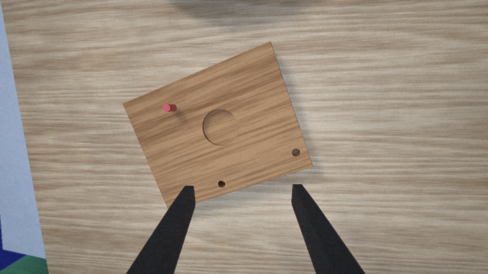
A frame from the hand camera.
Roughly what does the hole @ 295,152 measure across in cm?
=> 0.6
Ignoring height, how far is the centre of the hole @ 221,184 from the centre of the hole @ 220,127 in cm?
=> 4.5
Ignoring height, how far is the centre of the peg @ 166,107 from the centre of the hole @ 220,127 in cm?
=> 4.0
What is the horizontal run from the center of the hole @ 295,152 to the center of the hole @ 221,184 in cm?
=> 6.3
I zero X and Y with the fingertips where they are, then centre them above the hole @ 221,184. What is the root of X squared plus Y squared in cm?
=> 2.5
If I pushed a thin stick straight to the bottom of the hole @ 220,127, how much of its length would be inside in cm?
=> 0.3
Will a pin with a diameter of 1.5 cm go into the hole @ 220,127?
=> Yes
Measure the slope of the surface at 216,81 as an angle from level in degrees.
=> 0
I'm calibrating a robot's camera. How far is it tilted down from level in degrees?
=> 79
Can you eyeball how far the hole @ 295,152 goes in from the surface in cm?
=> 0.7
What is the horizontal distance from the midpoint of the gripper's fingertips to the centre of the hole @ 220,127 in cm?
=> 4.1
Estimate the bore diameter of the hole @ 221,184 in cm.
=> 0.6
